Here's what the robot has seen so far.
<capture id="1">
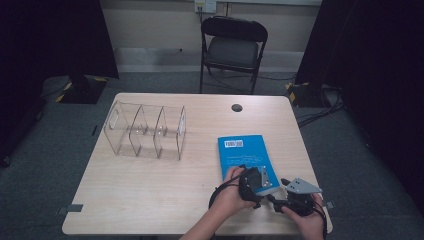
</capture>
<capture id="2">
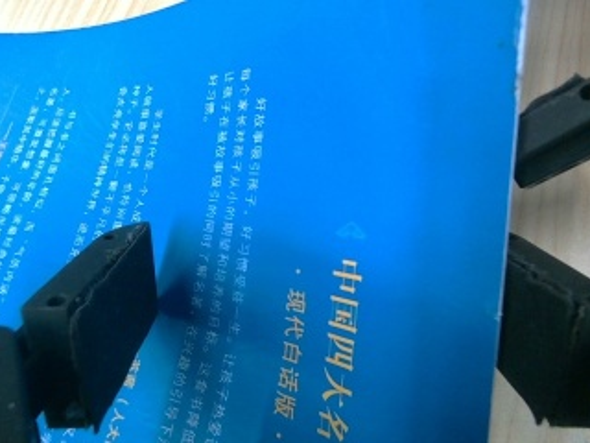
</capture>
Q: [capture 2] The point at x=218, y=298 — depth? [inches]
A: About 4.7 inches.
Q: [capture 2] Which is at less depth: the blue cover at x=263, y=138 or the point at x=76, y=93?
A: The blue cover at x=263, y=138.
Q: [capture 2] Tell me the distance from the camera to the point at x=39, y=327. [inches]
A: About 2.4 inches.
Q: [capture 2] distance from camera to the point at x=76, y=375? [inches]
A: About 2.5 inches.
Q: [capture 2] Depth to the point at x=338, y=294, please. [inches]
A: About 4.6 inches.
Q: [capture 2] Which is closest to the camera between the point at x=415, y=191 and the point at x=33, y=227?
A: The point at x=415, y=191.
